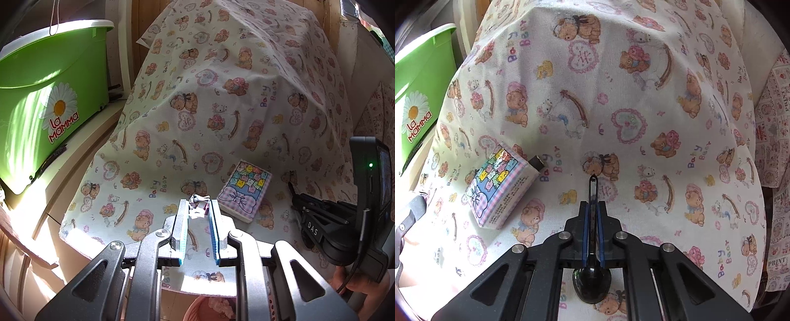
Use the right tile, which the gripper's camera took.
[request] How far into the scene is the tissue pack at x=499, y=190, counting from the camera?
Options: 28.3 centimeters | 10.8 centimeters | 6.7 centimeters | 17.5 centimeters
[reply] 10.8 centimeters
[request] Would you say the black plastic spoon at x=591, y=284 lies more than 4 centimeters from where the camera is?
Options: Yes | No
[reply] Yes
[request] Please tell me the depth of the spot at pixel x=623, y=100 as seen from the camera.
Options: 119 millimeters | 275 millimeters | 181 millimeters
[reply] 119 millimeters
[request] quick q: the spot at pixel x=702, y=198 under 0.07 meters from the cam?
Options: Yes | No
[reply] No
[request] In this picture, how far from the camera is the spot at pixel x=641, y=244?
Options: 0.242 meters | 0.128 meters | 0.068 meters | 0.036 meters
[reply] 0.068 meters
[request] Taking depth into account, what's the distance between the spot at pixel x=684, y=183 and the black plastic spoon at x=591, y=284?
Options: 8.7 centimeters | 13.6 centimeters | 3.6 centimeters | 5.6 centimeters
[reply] 13.6 centimeters
